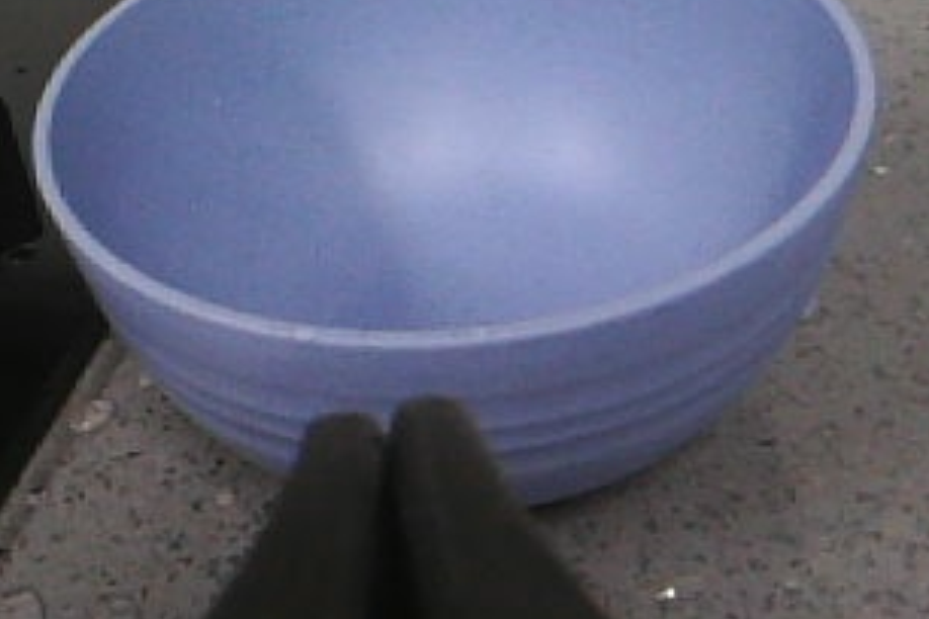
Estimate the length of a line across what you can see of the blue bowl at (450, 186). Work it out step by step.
True span ≈ 13.4 cm
Edges: (31, 129), (831, 235)
Span in the image = √((831 − 31)² + (235 − 129)²) = 807 px
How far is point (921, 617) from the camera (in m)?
0.243
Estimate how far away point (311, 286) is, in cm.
31.1
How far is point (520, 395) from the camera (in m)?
0.208
